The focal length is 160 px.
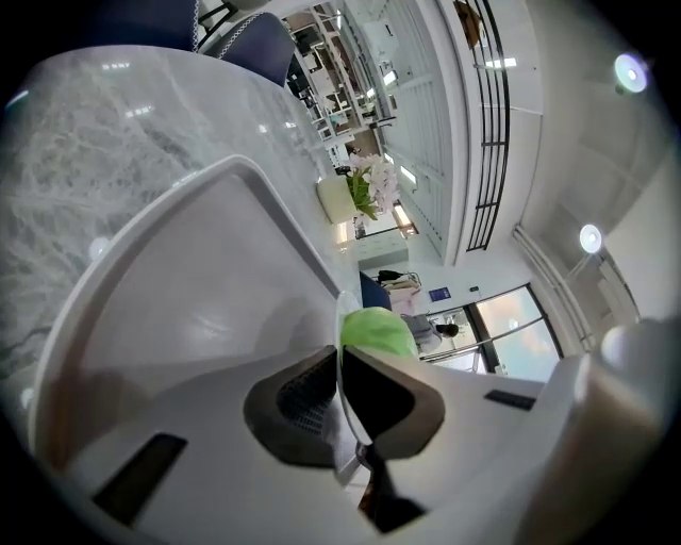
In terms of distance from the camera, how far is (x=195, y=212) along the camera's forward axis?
79 mm

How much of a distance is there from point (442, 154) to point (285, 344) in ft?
12.166

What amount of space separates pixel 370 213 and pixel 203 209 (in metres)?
0.390

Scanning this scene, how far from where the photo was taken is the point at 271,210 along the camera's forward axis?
0.484 ft

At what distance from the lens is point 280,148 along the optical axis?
23.5cm

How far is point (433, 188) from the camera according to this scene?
3.211 meters

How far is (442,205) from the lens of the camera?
3.079 metres

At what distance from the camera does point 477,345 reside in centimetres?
241.5

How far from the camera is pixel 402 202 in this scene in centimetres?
507.1

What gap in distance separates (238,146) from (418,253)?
4.415 metres

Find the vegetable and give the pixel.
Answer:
[376, 331]

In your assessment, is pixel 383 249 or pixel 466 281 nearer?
pixel 466 281

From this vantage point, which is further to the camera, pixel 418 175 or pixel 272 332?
pixel 418 175

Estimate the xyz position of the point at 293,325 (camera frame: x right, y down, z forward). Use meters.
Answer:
(-0.046, 0.056, 0.154)

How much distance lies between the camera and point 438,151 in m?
2.396

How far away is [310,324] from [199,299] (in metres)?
0.128

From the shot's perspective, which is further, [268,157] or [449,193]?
[449,193]

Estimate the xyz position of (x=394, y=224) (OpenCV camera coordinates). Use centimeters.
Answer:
(170.9, -139.5, 473.5)
